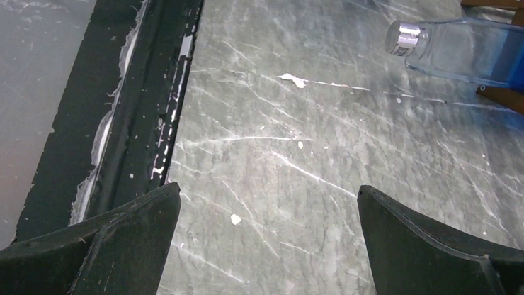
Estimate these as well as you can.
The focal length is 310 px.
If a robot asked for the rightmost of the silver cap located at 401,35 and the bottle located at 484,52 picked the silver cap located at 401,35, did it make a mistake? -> yes
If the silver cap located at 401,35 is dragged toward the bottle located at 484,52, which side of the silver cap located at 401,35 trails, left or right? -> left
